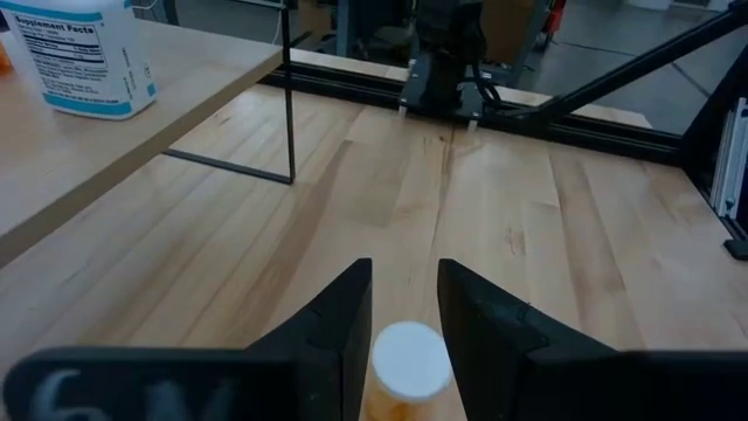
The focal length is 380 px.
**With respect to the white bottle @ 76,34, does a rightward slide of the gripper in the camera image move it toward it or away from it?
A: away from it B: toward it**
A

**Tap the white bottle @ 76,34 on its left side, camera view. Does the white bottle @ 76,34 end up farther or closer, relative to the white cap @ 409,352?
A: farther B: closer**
B

